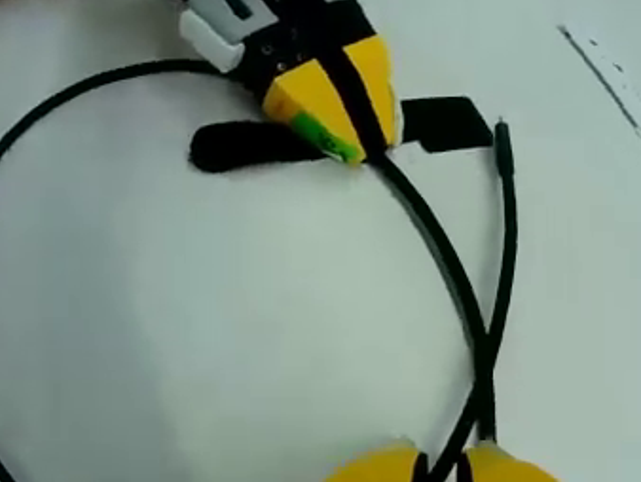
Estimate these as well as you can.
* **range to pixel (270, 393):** 0.125 m.
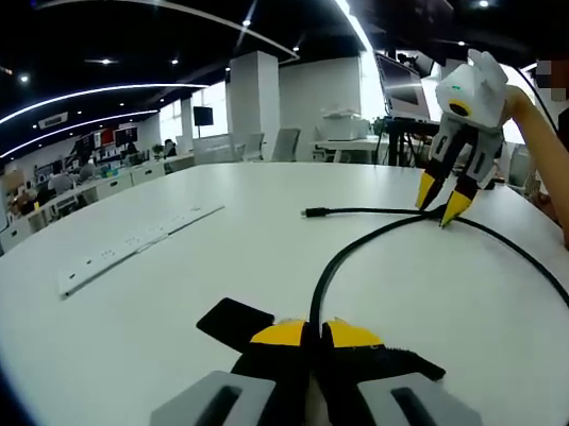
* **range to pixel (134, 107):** 5.382 m.
